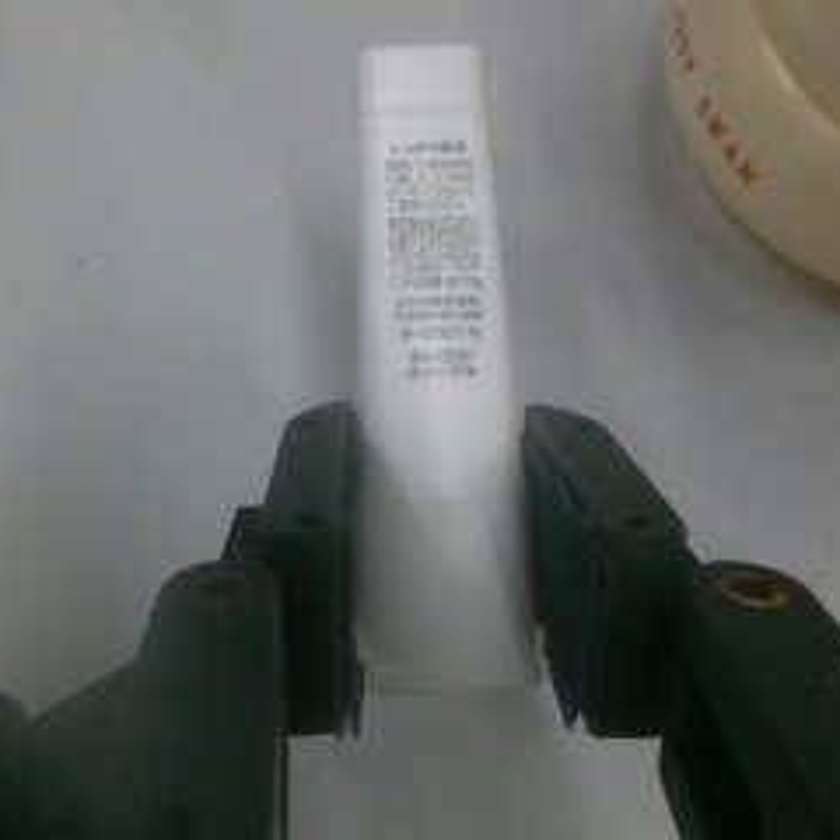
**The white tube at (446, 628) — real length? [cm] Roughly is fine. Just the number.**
7

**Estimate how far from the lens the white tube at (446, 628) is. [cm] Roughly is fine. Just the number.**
8

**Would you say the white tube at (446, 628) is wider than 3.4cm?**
No

